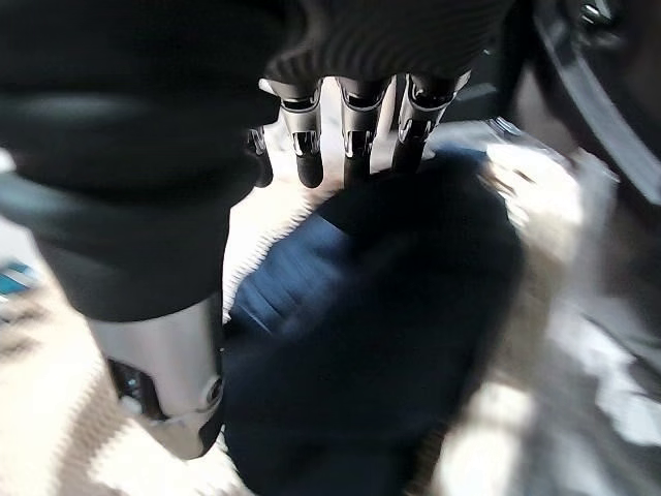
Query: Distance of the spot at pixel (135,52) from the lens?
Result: 4.0 cm.
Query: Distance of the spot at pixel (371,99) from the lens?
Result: 12.6 cm.
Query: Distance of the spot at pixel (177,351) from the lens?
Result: 7.4 cm.
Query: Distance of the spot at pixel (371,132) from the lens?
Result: 14.1 cm.
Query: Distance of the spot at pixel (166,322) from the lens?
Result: 6.8 cm.
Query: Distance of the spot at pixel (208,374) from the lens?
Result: 8.4 cm.
